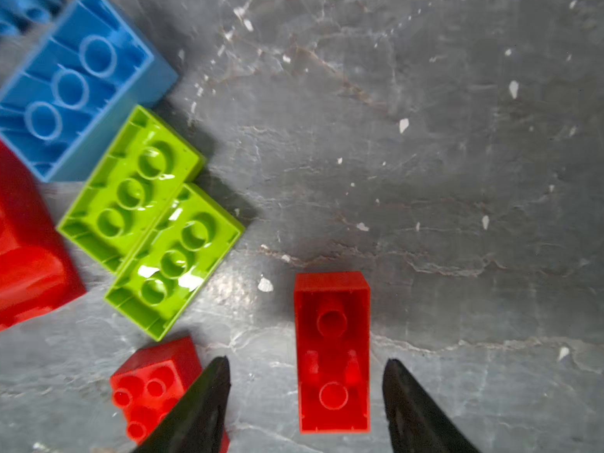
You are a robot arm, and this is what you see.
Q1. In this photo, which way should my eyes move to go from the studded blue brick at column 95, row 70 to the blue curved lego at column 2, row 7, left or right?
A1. left

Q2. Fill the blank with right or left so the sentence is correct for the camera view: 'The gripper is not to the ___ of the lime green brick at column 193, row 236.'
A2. left

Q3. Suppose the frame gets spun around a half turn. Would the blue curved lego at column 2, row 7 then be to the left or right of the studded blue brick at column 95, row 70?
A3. right

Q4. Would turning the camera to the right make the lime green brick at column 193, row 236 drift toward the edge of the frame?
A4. yes

